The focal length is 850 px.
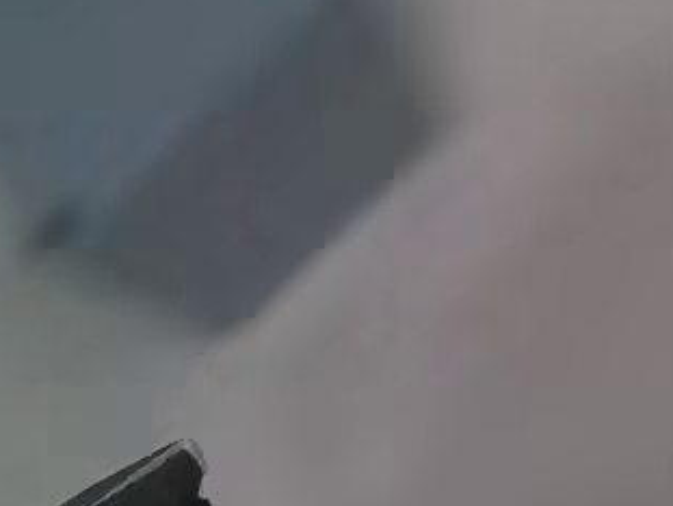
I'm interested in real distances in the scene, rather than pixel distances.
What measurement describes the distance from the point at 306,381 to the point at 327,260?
23 millimetres

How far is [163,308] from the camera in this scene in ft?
0.526

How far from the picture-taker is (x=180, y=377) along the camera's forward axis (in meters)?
0.156

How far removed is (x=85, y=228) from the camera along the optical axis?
0.537ft

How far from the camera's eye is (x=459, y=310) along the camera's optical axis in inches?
6.09

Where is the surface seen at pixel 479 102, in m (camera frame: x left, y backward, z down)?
(-0.028, -0.165, -0.029)

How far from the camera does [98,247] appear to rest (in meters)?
0.163

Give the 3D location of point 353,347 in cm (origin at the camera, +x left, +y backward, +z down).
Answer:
(-0.3, -15.5, 1.7)

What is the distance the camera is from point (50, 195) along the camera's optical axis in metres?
0.165

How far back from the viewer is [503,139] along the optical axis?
6.43 inches

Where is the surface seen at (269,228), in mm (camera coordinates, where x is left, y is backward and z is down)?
(12, -163, -4)

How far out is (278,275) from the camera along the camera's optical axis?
6.34 inches

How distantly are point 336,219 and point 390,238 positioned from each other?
0.011 meters

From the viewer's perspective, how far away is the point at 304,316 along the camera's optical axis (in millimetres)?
158
